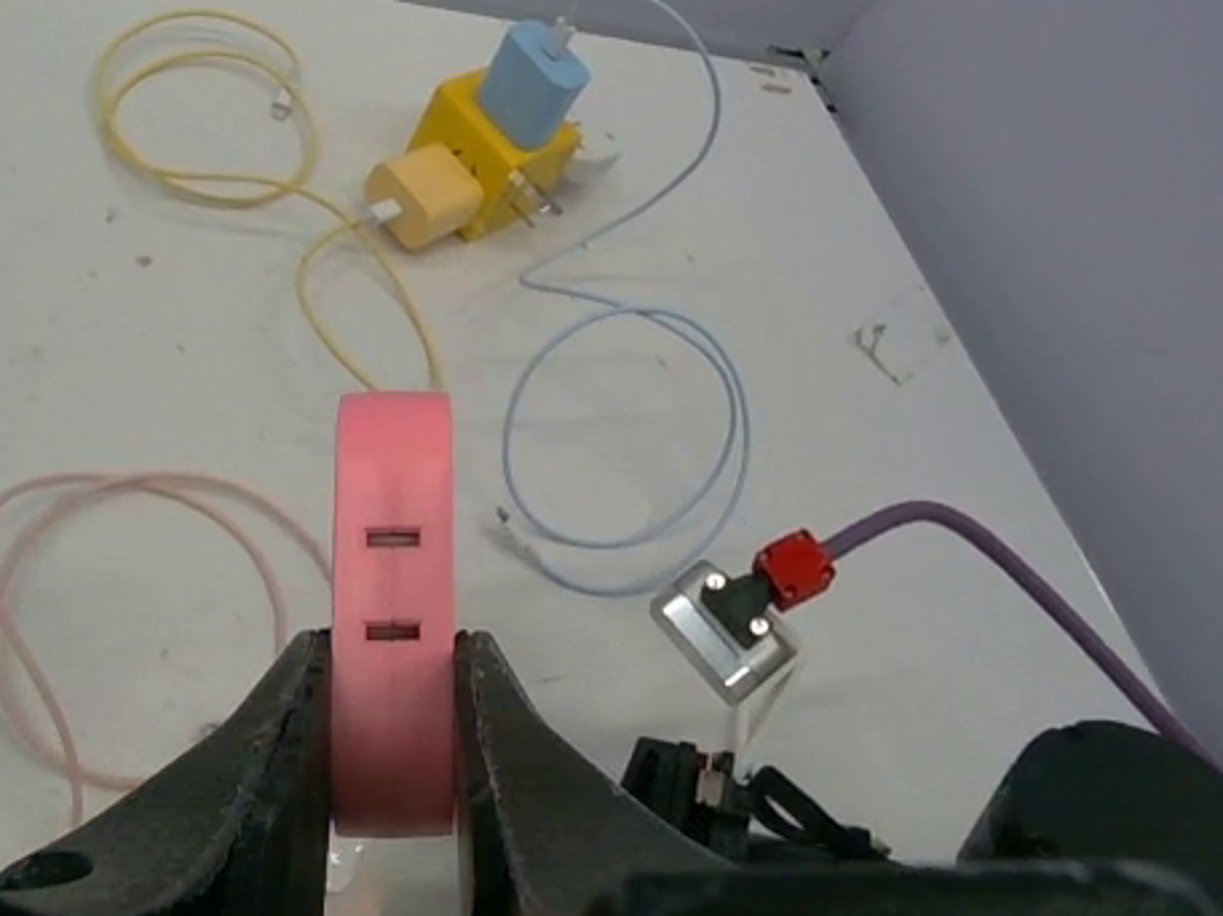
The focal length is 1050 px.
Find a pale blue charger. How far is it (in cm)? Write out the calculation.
Pixel: (531, 81)
Edge pixels: (505, 134), (563, 28)
Size in pixels = sqrt((563 - 505)^2 + (134 - 28)^2) = 121 px
True size: about 5.5 cm
Depth = focal length * true size / size in pixels = 1050 * 5.5 / 121 = 47.7 cm
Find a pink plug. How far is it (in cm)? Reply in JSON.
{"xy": [394, 550], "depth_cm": 13.7}
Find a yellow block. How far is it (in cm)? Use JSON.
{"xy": [483, 132], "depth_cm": 50.8}
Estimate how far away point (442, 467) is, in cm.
14.2
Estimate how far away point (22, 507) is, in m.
0.383
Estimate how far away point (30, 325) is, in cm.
42.1
